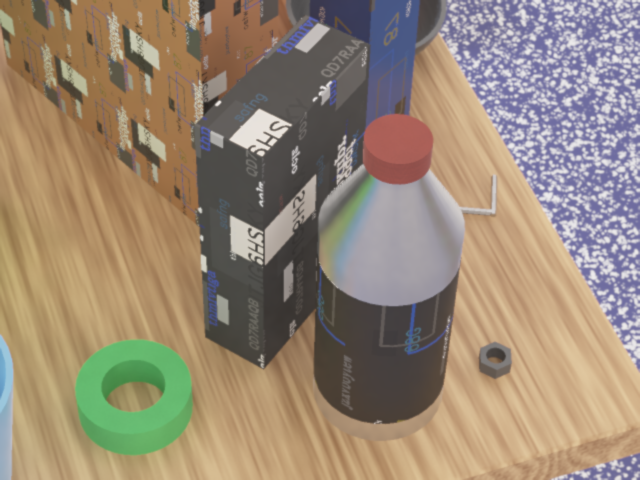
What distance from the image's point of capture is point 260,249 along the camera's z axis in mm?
779

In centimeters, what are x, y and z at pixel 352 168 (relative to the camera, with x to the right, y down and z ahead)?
(1.6, -3.6, 83.3)

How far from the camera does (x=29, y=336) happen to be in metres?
0.863

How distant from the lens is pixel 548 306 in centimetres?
88.4

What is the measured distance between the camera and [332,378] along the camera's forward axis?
2.633 ft

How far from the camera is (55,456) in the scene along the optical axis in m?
0.815

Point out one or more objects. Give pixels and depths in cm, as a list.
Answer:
- nut [497, 353]: 85.8 cm

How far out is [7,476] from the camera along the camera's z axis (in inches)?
29.98

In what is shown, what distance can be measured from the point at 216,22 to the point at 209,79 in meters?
0.035

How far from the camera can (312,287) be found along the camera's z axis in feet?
2.820

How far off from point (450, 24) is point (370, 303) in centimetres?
170.5

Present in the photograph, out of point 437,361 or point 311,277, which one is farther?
point 311,277

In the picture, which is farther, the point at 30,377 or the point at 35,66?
the point at 35,66

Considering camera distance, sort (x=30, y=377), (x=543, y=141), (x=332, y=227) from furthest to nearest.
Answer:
(x=543, y=141)
(x=30, y=377)
(x=332, y=227)

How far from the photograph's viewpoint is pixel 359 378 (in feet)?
2.586

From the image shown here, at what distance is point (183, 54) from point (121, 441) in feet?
0.638

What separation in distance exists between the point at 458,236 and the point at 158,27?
0.646 feet

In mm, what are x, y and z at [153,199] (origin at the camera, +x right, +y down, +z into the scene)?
(-94, -23, 928)
